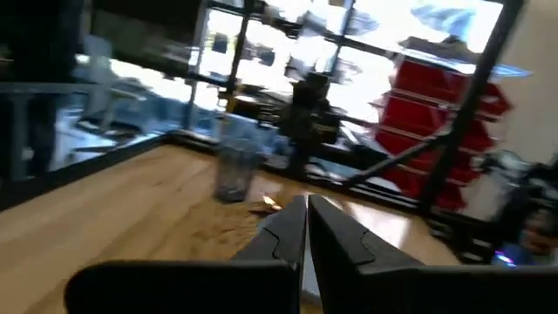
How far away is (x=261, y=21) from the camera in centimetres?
108.0

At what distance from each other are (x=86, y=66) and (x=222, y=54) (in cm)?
124.7

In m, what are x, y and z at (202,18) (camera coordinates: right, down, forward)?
(-0.728, -1.304, 2.593)

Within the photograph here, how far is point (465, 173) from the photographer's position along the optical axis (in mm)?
2397

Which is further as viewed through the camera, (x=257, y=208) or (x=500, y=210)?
(x=500, y=210)

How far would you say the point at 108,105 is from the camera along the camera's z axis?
1976 mm

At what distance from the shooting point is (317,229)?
0.284 ft

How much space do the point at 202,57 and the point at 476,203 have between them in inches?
114.22

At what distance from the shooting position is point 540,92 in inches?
88.38

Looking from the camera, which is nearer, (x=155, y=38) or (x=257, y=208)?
(x=257, y=208)

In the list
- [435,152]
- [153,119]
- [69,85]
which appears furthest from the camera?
[153,119]

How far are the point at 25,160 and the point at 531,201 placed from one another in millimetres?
1745

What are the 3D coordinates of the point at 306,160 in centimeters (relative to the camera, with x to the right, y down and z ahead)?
(7.1, 0.3, 80.0)

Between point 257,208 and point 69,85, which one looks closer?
point 257,208

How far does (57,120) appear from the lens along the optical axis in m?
1.421

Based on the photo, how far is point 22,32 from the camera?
117.3cm

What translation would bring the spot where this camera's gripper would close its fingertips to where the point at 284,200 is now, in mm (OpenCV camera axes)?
(-3, 68, 504)

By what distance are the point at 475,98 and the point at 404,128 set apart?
159.8 cm

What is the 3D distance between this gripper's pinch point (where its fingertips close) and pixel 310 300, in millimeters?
264

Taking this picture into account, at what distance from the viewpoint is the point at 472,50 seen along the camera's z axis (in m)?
1.929

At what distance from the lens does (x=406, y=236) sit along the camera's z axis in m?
0.615

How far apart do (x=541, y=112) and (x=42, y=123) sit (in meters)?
3.450

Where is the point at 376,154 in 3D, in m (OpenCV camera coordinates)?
(0.333, -0.017, 0.992)

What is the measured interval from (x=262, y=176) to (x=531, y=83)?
2.632 m

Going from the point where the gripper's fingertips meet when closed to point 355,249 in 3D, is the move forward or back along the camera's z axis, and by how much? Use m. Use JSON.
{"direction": "back", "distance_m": 0.046}

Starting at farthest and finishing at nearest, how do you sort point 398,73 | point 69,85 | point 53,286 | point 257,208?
1. point 398,73
2. point 69,85
3. point 257,208
4. point 53,286

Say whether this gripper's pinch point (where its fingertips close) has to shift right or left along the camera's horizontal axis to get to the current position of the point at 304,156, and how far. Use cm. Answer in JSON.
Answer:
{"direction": "right", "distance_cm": 5.5}
